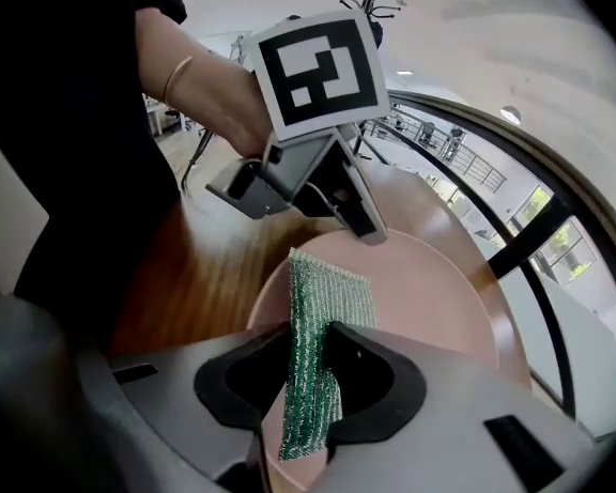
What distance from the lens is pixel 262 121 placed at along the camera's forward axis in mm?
92

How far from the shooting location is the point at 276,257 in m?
0.179

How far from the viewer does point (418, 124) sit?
134.67 inches

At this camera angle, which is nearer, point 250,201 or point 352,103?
point 352,103

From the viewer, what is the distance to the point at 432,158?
1.661 ft

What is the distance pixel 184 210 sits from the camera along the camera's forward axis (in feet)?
0.667

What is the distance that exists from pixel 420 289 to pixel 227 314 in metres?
0.209

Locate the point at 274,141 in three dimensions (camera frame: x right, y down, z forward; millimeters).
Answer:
(-20, -60, 82)

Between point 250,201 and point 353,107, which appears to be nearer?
point 353,107

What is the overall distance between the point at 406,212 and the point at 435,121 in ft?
19.309

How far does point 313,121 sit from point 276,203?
82mm

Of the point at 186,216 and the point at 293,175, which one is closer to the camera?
the point at 293,175

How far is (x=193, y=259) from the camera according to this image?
160 mm

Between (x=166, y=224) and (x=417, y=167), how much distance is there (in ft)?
15.387

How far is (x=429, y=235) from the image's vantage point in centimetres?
25.2

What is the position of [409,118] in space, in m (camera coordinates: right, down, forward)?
(2.857, -3.657, 3.394)

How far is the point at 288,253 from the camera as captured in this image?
0.605 feet
